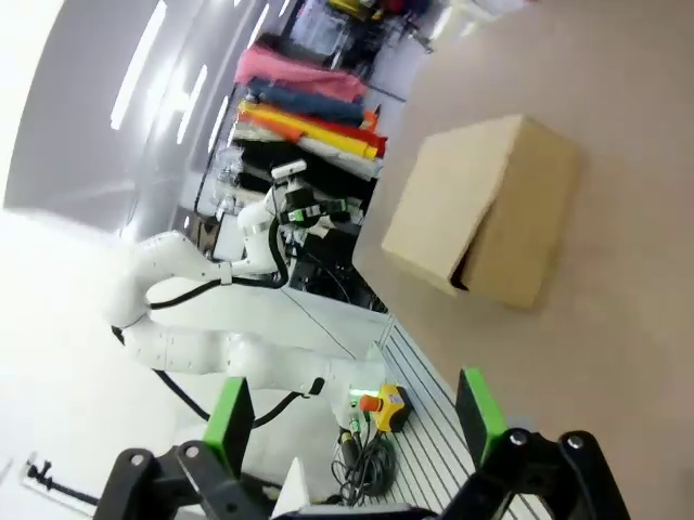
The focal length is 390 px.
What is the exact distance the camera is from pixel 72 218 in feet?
8.472

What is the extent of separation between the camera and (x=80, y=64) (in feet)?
6.142

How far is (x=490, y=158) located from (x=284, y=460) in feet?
7.247

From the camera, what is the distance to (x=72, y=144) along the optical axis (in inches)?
86.69

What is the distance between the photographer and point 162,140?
4.169m

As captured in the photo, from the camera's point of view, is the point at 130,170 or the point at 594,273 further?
the point at 130,170

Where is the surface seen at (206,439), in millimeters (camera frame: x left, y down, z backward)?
(44, 54, -110)

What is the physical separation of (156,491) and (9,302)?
2.118m

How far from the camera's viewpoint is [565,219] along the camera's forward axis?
0.356 meters

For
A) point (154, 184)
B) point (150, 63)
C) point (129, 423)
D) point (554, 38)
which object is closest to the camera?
point (554, 38)

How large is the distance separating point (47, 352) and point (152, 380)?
1.923 ft

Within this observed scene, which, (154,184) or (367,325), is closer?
(367,325)

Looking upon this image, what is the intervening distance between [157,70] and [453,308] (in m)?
3.890

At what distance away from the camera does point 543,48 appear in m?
0.441

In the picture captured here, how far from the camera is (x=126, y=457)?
95 mm

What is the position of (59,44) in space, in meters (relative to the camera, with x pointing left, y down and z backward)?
(1.644, -1.271, -1.535)

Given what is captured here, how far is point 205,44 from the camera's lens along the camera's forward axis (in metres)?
4.263

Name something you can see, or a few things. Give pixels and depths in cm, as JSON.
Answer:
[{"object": "box", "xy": [480, 211], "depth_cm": 35.2}]
